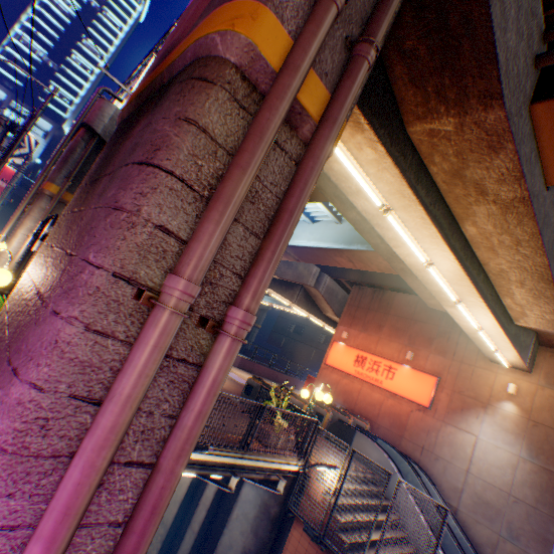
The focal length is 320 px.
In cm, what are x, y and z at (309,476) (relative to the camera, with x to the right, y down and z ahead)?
(94, 592, 961)

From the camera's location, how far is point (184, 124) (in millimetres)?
2332

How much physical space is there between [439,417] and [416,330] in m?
4.56

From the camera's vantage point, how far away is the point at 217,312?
2.64m

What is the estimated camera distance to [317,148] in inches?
105

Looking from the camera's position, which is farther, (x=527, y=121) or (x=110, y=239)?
(x=527, y=121)

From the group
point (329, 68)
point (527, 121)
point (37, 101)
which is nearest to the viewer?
point (329, 68)

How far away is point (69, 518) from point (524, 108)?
7059 millimetres

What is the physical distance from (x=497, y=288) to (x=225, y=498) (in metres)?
11.0

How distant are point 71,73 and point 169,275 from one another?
82.2 m

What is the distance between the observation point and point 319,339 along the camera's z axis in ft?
175

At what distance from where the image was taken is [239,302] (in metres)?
2.39

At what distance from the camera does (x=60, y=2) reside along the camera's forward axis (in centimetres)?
5978

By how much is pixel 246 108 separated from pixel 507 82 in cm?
402

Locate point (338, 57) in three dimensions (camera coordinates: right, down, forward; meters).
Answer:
(0.57, -2.05, 3.00)

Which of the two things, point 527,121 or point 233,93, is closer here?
point 233,93

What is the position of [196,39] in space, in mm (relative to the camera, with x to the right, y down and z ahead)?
(-670, -1965, 2647)

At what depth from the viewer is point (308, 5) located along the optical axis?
8.85 ft

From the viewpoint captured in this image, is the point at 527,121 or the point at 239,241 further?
the point at 527,121

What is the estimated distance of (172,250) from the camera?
2.33 metres

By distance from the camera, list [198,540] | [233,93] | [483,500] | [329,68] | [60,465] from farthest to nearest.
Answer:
[483,500]
[198,540]
[329,68]
[233,93]
[60,465]

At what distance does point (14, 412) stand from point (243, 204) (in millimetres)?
2057

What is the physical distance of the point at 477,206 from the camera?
650 cm
